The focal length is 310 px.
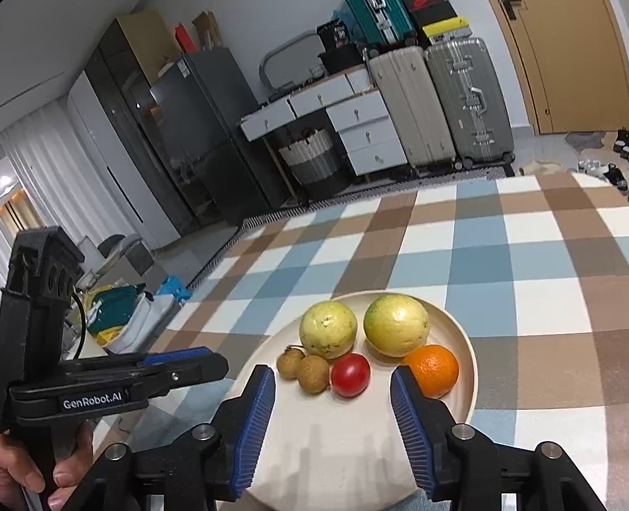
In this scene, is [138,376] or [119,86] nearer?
[138,376]

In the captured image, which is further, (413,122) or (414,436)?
(413,122)

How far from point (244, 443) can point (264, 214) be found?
267.9 cm

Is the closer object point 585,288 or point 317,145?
point 585,288

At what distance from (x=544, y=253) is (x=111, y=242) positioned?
2416mm

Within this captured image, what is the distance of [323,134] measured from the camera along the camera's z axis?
2.24 m

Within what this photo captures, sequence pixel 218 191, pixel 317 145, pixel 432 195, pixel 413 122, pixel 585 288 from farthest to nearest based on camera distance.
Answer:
pixel 218 191
pixel 317 145
pixel 413 122
pixel 432 195
pixel 585 288

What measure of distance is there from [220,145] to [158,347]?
7.350 ft

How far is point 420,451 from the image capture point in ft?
0.23

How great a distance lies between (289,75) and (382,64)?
85.9 centimetres

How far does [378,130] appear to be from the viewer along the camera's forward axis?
200.6 centimetres

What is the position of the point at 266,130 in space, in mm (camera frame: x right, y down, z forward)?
(-374, -977, 2248)

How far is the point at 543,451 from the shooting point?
0.06 metres

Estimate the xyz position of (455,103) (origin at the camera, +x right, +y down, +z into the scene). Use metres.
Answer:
(0.867, -0.997, 1.650)

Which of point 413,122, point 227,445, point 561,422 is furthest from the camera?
point 413,122

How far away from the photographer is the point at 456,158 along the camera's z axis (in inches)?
76.04

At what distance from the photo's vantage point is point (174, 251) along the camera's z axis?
11.189ft

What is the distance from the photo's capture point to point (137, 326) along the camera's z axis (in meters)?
0.80

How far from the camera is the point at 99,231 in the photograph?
307.9 centimetres

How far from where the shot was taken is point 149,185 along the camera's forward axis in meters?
3.03

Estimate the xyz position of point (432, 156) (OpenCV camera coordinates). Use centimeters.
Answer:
(80.2, -71.1, 196.2)

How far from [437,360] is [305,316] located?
0.12 meters

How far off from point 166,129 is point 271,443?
2.96m
